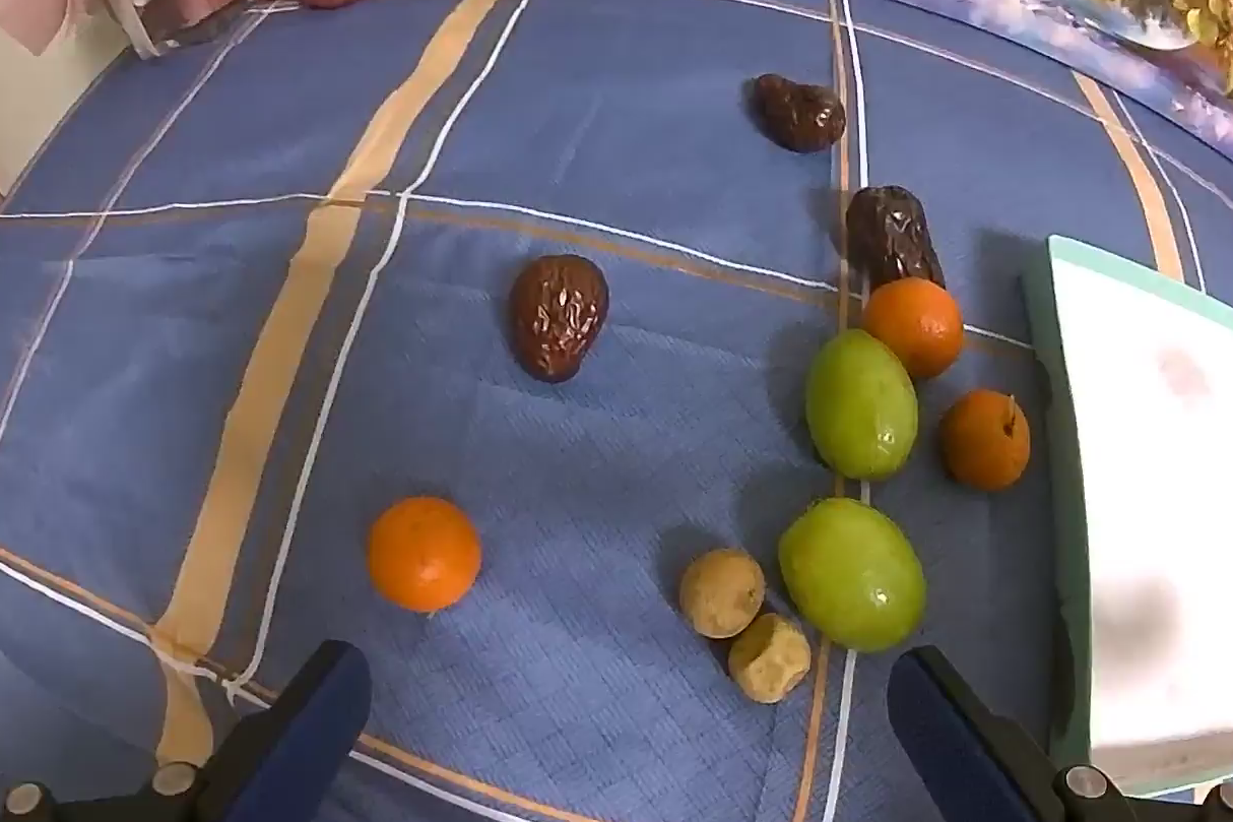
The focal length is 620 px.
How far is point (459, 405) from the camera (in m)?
0.21
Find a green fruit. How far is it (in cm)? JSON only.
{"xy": [853, 574], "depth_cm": 16.1}
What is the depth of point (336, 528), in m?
0.20
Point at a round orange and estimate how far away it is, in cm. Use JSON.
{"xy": [424, 552], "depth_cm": 16.9}
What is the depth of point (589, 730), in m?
0.17
